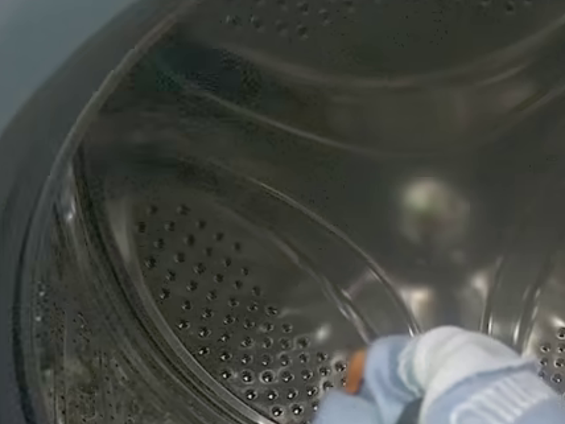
Camera distance of the point at (425, 262)? Tell me briefly.
=> Approximately 450mm.
I want to know how far the point at (560, 147) is from the camera. Tell me briefly.
=> 413mm.
Could you work out the distance between the point at (548, 221) and the point at (427, 180)? Answer in a sentence.
=> My estimate is 92mm.
Camera-to-point at (427, 180) range? Tell me briefly.
=> Roughly 433mm.
Straight-line distance, the point at (560, 147) to the point at (535, 132)? Tell me briefly.
=> Close to 22mm.
Can you tell if the point at (379, 156) is more than 1100mm away from the camera?
=> No
How far is the point at (54, 42) from me, looking through this camera? Tell me briefly.
=> 120mm.
Give the 3D distance separating the point at (379, 156) and the point at (54, 42). Tell me briefly.
=> Approximately 328mm.
